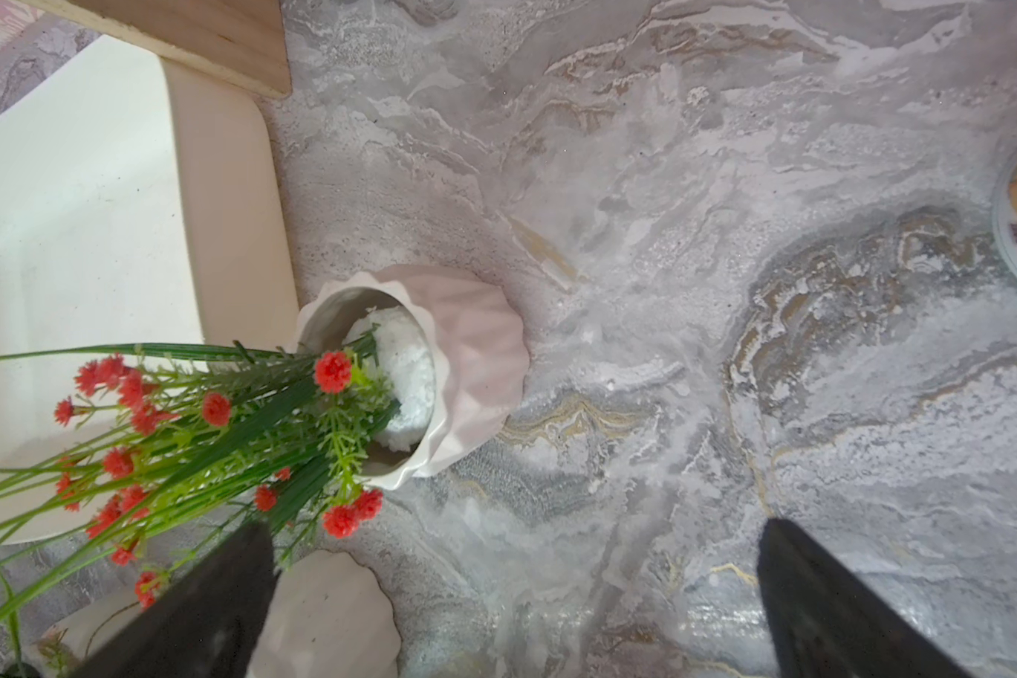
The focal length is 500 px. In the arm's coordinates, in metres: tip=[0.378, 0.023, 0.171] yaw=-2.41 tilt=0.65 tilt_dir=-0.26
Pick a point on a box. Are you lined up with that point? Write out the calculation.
Box: pixel (227, 198)
Spot straight below the gripper: (637, 403)
Gap right in the picture ≈ -0.221 m
Gap up in the picture ≈ 0.099 m
Picture right, in the arm's axes = (cos(yaw), sin(yaw)) = (cos(-2.41), sin(-2.41)) = (-0.744, -0.668)
Picture up, in the arm's axes = (-sin(yaw), cos(yaw)) = (0.668, -0.744)
Move = gap right × picture right + gap up × picture up = -0.221 × (-0.744, -0.668) + 0.099 × (0.668, -0.744) = (0.231, 0.074) m
Target = tip + move = (0.378, 0.023) + (0.231, 0.074) = (0.609, 0.097) m
Distance to move = √(0.231² + 0.074²) = 0.243 m
Lined up (within 0.02 m)? 0.243 ≥ 0.02, so no
